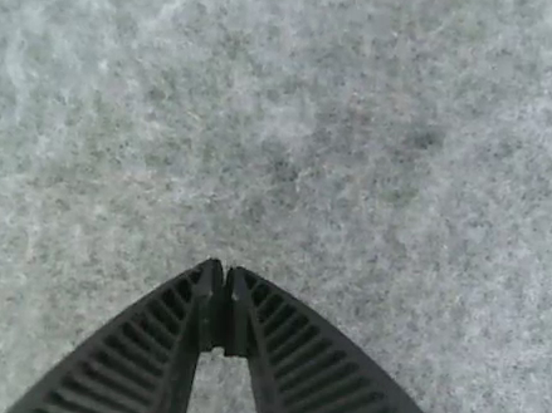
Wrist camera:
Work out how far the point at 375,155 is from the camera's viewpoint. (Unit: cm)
It's 14.9cm away.
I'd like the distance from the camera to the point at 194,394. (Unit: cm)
14.5cm from the camera.
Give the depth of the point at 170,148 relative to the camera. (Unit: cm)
Close to 14.0cm.
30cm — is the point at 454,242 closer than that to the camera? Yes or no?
Yes.
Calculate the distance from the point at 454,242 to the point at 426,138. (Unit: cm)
I get 2.9cm.
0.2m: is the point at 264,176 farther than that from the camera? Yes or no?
No.
